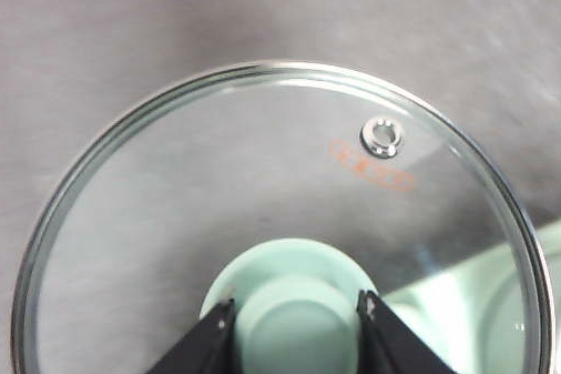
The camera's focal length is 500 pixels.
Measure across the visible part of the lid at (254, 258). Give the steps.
Physical size ≈ 15.9 cm
Edge pixels: (23, 258), (541, 258)
Size in pixels = 541 − 23 = 518 px
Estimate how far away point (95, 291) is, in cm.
36.6
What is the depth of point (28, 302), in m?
0.147
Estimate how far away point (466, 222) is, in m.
0.395
